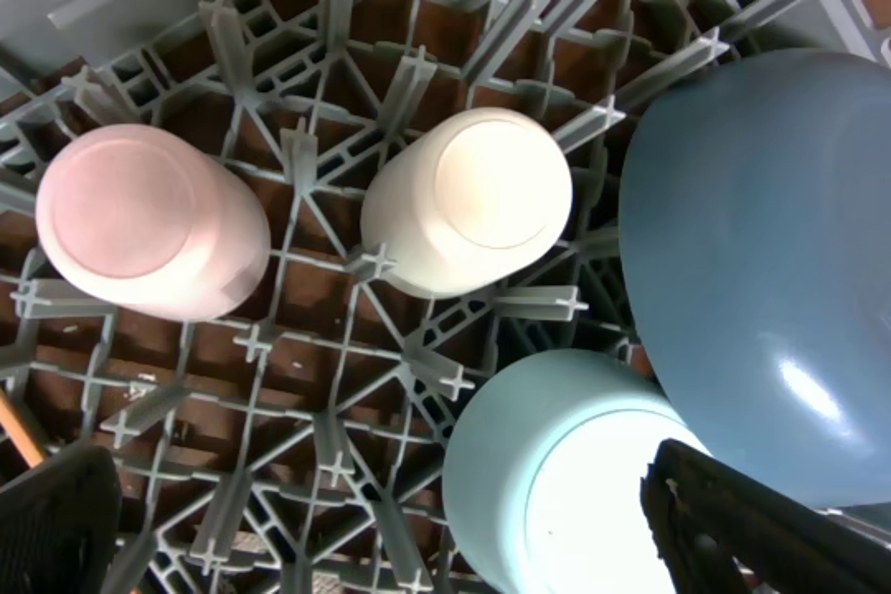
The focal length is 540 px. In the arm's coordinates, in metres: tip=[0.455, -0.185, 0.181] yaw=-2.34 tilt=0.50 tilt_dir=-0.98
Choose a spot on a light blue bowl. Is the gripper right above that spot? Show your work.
Light blue bowl: at (764, 182)
Spot straight below the gripper: (332, 386)
Offset right in the picture ≈ 0.146 m
Offset up in the picture ≈ 0.081 m
Picture right, in the arm's axes = (cos(yaw), sin(yaw)) = (cos(-2.34), sin(-2.34)) = (-0.696, -0.718)
Picture up, in the arm's axes = (-sin(yaw), cos(yaw)) = (0.718, -0.696)
Move = offset right * picture right + offset up * picture up = 0.146 * (-0.696, -0.718) + 0.081 * (0.718, -0.696) = (-0.043, -0.161) m
New position = tip + move = (0.455, -0.185) + (-0.043, -0.161) = (0.412, -0.346) m
Distance to move = sqrt((-0.043)^2 + (-0.161)^2) = 0.167 m
Lined up (within 0.02 m)? 0.167 >= 0.02, so no
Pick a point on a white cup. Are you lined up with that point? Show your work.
White cup: at (467, 203)
Spot straight below the gripper: (332, 386)
Offset right in the picture ≈ 0.039 m
Offset up in the picture ≈ 0.070 m
Picture right, in the arm's axes = (cos(yaw), sin(yaw)) = (cos(-2.34), sin(-2.34)) = (-0.696, -0.718)
Picture up, in the arm's axes = (-sin(yaw), cos(yaw)) = (0.718, -0.696)
Move = offset right * picture right + offset up * picture up = 0.039 * (-0.696, -0.718) + 0.070 * (0.718, -0.696) = (0.023, -0.077) m
New position = tip + move = (0.455, -0.185) + (0.023, -0.077) = (0.478, -0.262) m
Distance to move = sqrt(0.023^2 + (-0.077)^2) = 0.080 m
Lined up (within 0.02 m)? 0.080 >= 0.02, so no
